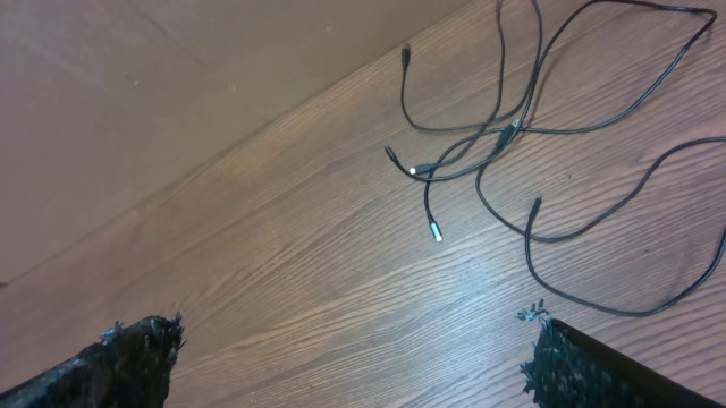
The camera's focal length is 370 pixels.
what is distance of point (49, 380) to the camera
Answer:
6.0 centimetres
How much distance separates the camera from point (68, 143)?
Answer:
62.4 centimetres
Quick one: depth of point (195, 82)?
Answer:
60.6 centimetres
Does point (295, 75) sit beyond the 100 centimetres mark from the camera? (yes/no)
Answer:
No
